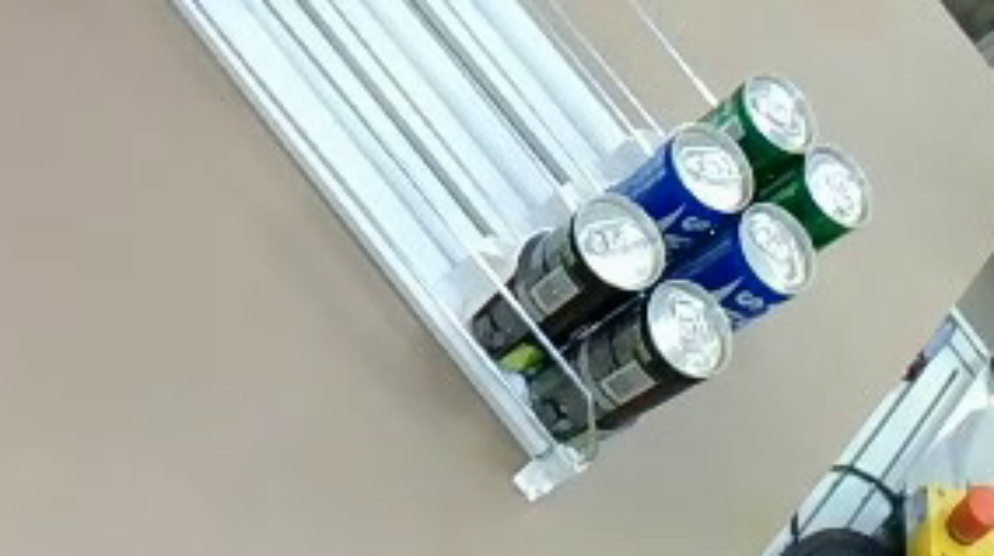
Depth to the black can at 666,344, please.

602 mm

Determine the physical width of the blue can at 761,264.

57 mm

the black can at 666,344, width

47 mm

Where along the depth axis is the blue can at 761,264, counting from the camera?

633 mm

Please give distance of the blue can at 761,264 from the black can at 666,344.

73 mm

